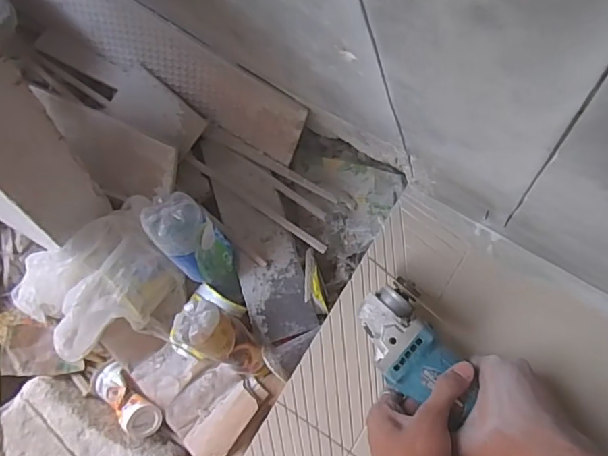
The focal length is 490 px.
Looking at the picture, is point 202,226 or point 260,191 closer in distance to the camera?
point 202,226

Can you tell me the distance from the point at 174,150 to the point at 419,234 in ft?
0.97

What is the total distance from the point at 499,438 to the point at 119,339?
1.537 feet

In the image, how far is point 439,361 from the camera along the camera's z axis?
17.30 inches

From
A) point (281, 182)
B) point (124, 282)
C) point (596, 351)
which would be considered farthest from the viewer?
point (281, 182)

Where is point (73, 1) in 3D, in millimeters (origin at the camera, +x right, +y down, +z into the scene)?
(-244, -244, 579)

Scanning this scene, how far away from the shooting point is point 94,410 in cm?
64.5

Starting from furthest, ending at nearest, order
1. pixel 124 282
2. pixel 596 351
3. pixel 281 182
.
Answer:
pixel 281 182
pixel 124 282
pixel 596 351

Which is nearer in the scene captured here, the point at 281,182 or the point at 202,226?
the point at 202,226

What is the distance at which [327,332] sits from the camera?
1.823 feet

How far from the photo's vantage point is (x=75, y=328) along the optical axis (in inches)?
23.34

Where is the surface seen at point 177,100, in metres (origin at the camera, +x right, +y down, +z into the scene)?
(-0.145, -0.150, 0.609)

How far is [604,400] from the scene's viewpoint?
45.3 cm

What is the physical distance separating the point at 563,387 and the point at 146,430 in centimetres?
49.2

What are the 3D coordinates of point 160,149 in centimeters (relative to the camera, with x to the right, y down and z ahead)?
(-15.8, -8.8, 58.6)

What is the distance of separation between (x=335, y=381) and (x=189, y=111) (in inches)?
14.23

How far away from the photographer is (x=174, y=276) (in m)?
0.63

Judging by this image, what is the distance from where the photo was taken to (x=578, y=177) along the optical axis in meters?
0.27

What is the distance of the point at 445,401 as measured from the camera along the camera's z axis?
0.41 metres

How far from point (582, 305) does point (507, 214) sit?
0.473 ft

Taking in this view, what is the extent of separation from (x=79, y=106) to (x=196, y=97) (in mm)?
140

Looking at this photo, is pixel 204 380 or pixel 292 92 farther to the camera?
pixel 204 380

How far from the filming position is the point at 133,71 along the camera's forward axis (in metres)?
0.61
